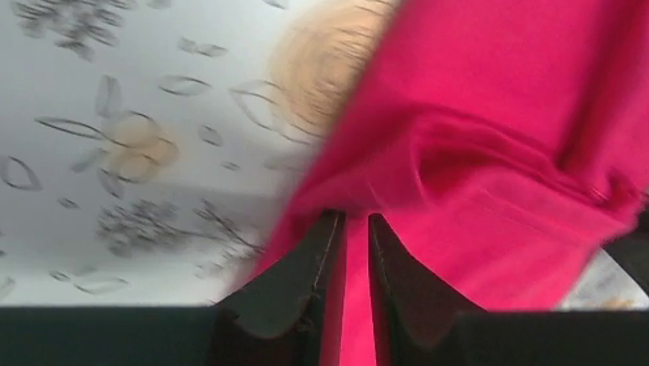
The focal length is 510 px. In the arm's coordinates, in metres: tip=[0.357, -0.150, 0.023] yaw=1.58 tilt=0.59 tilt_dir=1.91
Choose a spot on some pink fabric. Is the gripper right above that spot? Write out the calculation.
Pink fabric: pixel (596, 4)
Where the gripper would land: (351, 220)
Error right in the image ≈ 0.079 m
Error up in the image ≈ 0.050 m
Image right, in the arm's axes = (cos(yaw), sin(yaw)) = (cos(1.58), sin(1.58)) = (-0.009, 1.000)
Image up, in the arm's axes = (-sin(yaw), cos(yaw)) = (-1.000, -0.009)
Move = error right * image right + error up * image up = 0.079 * (-0.009, 1.000) + 0.050 * (-1.000, -0.009) = (-0.051, 0.079) m
Target = tip + move = (0.357, -0.150) + (-0.051, 0.079) = (0.306, -0.071) m
Distance to move = sqrt((-0.051)^2 + 0.079^2) = 0.094 m
Lined up (within 0.02 m)? 0.094 >= 0.02, so no
